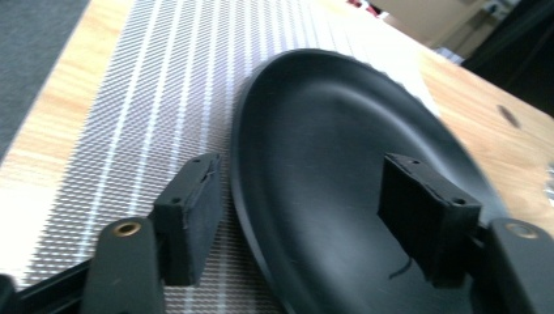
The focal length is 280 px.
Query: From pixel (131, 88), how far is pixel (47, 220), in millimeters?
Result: approx 72 millimeters
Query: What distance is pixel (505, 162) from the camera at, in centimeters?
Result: Roughly 33.4 centimeters from the viewpoint.
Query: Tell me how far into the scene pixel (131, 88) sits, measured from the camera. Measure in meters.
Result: About 0.143 meters from the camera.
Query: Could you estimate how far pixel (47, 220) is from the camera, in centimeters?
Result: It's 9.8 centimeters away.
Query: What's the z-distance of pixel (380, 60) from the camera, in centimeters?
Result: Close to 31.4 centimeters.
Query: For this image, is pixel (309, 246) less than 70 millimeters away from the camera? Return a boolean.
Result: false
